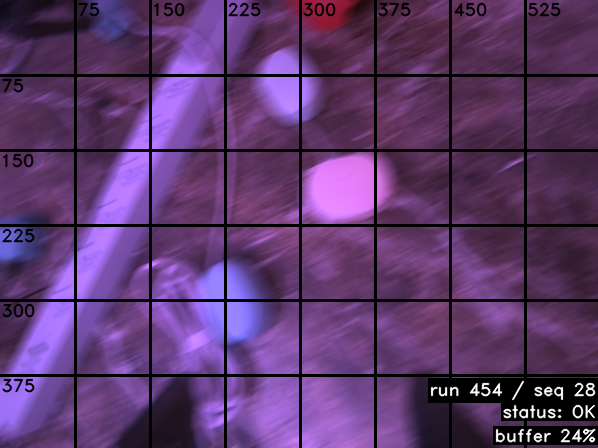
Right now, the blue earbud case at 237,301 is fourteen centimetres from the gripper tips.
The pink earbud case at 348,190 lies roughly fourteen centimetres from the fingertips.
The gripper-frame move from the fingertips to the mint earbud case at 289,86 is one centimetre to the left, six centimetres up and twenty centimetres forward.
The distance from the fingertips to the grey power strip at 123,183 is twenty-seven centimetres.
